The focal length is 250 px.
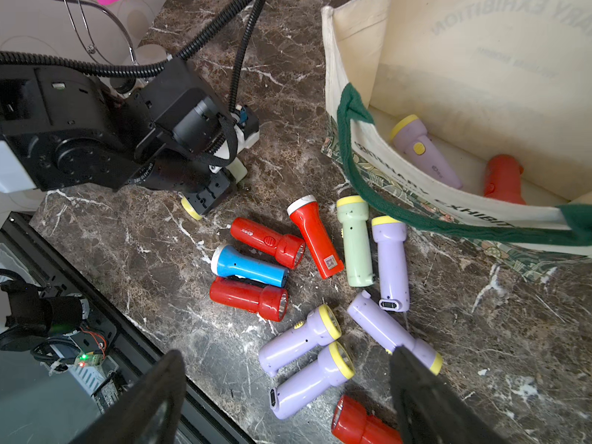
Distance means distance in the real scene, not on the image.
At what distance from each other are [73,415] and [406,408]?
604 mm

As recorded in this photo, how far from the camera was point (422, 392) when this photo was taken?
75 millimetres

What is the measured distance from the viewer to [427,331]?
1.148 feet

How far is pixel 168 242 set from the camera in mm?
453

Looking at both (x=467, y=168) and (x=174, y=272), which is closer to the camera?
(x=467, y=168)

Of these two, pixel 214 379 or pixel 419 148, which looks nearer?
pixel 419 148

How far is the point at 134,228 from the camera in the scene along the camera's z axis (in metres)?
0.47

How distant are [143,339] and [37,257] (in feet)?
1.01

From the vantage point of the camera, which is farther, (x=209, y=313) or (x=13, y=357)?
(x=13, y=357)

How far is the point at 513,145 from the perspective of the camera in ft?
1.12

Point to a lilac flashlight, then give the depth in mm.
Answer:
(425, 154), 358 mm

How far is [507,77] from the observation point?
0.29m

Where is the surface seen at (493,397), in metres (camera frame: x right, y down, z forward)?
(0.247, 0.206, 0.323)

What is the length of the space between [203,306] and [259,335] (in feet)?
0.36

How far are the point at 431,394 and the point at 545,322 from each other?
38.4 centimetres

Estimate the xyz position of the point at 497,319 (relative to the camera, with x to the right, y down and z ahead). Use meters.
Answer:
(0.264, 0.119, 0.338)

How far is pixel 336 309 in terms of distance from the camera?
1.238 feet

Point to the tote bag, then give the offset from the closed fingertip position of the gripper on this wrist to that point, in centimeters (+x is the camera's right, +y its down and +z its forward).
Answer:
(471,76), offset (21.8, -21.6, 21.7)

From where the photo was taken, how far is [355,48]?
23.9 cm
